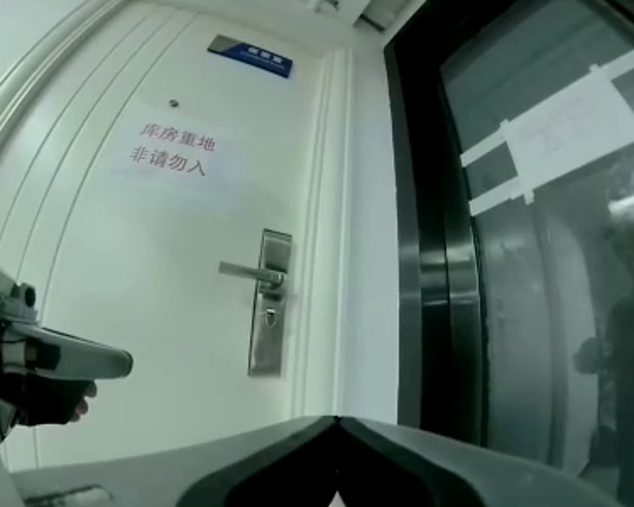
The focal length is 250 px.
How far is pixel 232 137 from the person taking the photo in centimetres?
62.9

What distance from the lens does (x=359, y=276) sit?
2.040 feet

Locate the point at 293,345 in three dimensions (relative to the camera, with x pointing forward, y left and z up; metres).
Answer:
(0.522, 0.053, -0.196)

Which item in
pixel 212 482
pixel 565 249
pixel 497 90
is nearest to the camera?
pixel 212 482

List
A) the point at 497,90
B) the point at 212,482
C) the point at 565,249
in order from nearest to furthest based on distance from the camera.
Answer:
1. the point at 212,482
2. the point at 565,249
3. the point at 497,90

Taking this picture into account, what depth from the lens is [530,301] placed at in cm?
44.0

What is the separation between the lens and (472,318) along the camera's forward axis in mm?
560

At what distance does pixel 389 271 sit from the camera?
26.65 inches

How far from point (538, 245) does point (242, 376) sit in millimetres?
703

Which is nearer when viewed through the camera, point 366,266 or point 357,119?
point 366,266

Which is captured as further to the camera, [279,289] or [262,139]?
[262,139]

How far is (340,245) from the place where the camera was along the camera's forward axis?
60.7cm

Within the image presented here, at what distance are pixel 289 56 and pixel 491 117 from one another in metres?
0.70

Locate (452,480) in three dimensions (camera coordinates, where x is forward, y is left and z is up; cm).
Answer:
(4.7, -3.6, -6.1)

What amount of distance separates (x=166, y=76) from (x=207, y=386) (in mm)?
789

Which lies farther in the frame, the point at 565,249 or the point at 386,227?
the point at 386,227

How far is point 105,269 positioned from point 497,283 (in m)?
0.86

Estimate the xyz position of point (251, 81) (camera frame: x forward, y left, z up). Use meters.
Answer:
(0.709, 0.205, 0.522)

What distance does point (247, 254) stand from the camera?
563 millimetres

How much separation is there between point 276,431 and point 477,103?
96.8cm

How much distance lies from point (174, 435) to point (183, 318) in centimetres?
23.1

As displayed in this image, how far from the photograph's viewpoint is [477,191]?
63.3cm

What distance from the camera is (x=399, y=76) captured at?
36.04 inches
